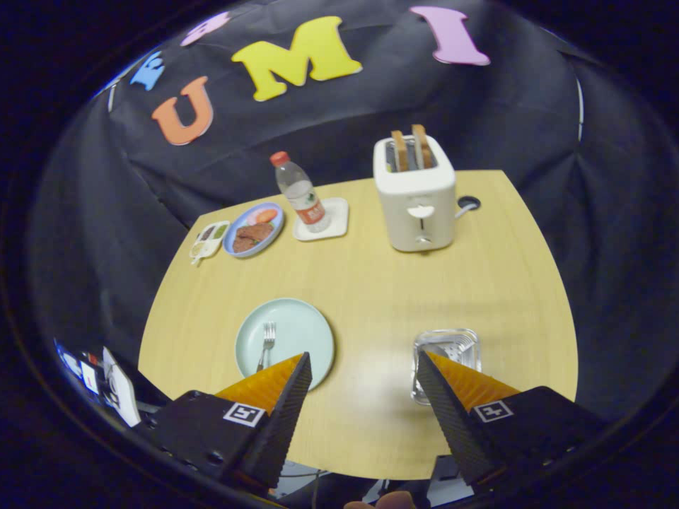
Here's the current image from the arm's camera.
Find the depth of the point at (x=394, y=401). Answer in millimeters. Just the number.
256
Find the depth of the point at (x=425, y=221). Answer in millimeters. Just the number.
330
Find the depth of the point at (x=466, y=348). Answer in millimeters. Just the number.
269
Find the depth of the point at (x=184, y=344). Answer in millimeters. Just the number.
444
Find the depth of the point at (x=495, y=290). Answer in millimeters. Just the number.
307
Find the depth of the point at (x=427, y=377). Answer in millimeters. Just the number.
112
